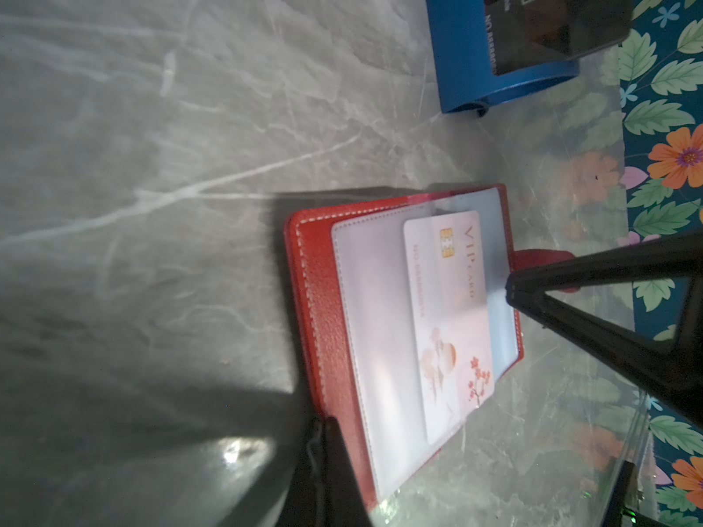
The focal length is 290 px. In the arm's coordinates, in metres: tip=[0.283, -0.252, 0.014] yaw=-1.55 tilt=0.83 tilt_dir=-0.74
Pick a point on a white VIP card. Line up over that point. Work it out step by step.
White VIP card: pixel (440, 238)
Spot straight below the gripper: (322, 425)
Error right in the picture ≈ 0.052 m
Error up in the picture ≈ 0.063 m
Picture right, in the arm's axes = (cos(yaw), sin(yaw)) = (cos(-1.55), sin(-1.55)) = (0.021, -1.000)
Picture up, in the arm's axes = (-sin(yaw), cos(yaw)) = (1.000, 0.021)
Move = error right · picture right + error up · picture up = 0.052 · (0.021, -1.000) + 0.063 · (1.000, 0.021) = (0.064, -0.051) m
Goal = tip + move = (0.283, -0.252) + (0.064, -0.051) = (0.347, -0.303) m
Distance to move = √(0.064² + (-0.051)²) = 0.082 m
Already lined up (within 0.02 m)? 0.082 ≥ 0.02, so no
